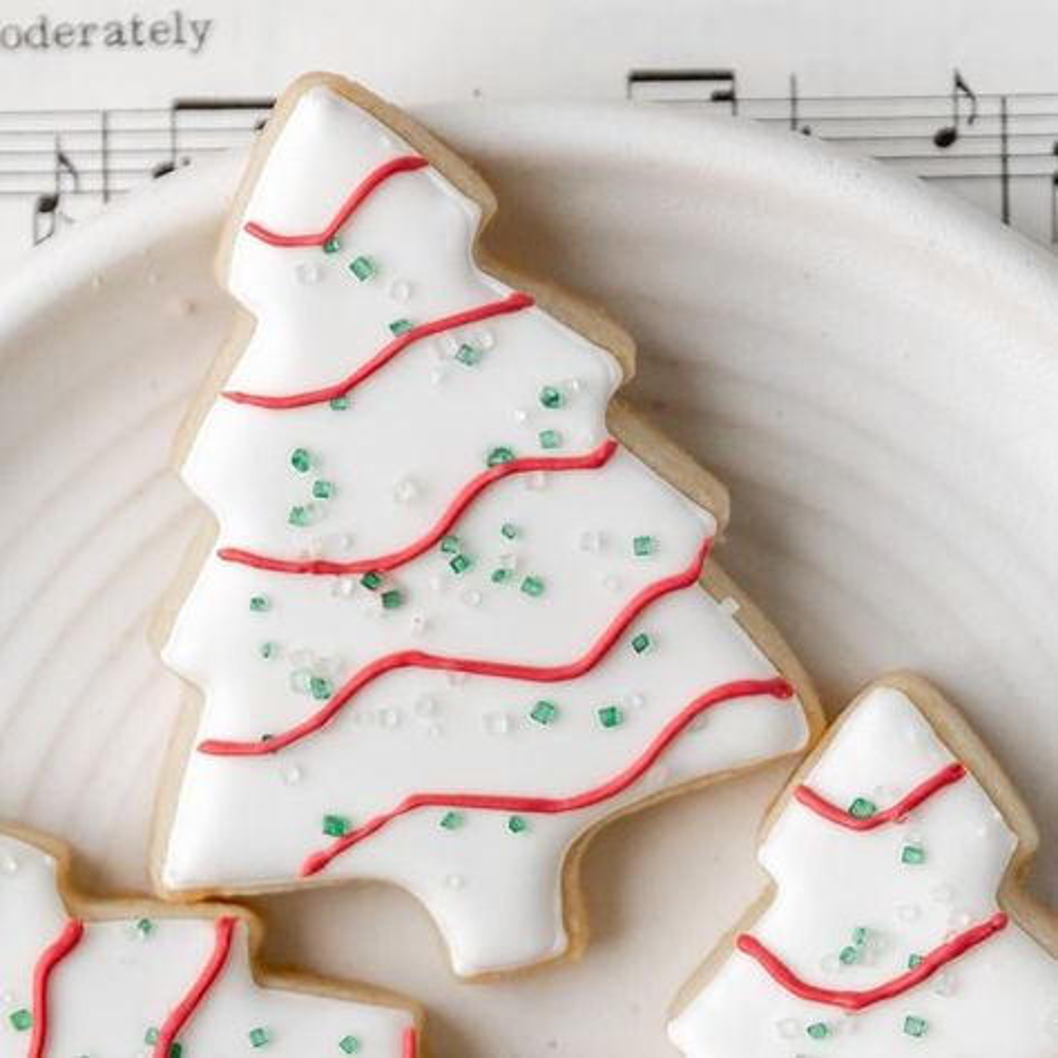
Relative to the camera, the point at (869, 726) sits at a depth of 35cm.
The christmas tree shaped sugar cookie at (440, 561) has a depth from the camera of 35cm.
From the lens, the point at (619, 748) is about 35cm away.
The distance from the christmas tree shaped sugar cookie at (440, 561) to the point at (70, 77) is 8cm.
The distance between the lens and the red icing zigzag line at (467, 664) is 35cm.
The depth of the point at (1047, 563) is 36cm.
Seen from the camera, the point at (70, 77) lies at a depth of 38cm.
